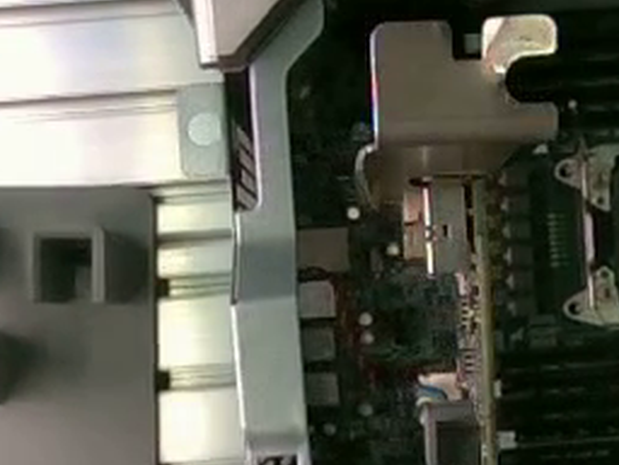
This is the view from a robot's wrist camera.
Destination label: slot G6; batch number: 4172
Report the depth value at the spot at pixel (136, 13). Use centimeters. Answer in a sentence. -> The spot at pixel (136, 13) is at a depth of 42.2 cm.
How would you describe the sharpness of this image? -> Soft and slightly blurry
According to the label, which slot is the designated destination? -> The designated destination is slot G6.
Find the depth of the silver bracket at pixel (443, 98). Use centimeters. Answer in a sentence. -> From the viewpoint of this photo, the silver bracket at pixel (443, 98) is 13.9 cm away.
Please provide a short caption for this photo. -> Metal brackets and circuit boards inside electronic equipment
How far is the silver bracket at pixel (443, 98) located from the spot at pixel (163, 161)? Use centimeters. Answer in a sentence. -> The silver bracket at pixel (443, 98) and the spot at pixel (163, 161) sit about 29.0 cm from each other.
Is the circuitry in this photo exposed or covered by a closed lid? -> Exposed
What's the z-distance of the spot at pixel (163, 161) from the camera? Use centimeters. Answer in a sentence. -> The distance from the camera to the spot at pixel (163, 161) is 41.7 cm.
